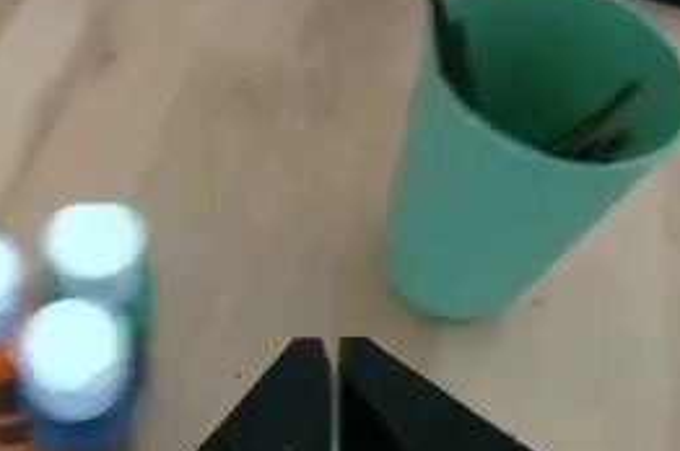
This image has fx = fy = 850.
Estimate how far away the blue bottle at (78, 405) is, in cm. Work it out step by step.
True size ≈ 2.9 cm
Endpoints: (25, 409), (134, 401)
Size in the image = √((134 − 25)² + (409 − 401)²) = 109 px
Distance from the camera = focal length × true size / size in the image = 850 × 2.9 / 109 = 22.6 cm
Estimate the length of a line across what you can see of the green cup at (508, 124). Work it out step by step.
True size ≈ 12.2 cm
Endpoints: (385, 243), (632, 6)
Size in the image = √((632 − 385)² + (243 − 6)²) = 342 px
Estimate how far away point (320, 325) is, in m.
0.340
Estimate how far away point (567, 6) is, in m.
0.279
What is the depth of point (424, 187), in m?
0.291
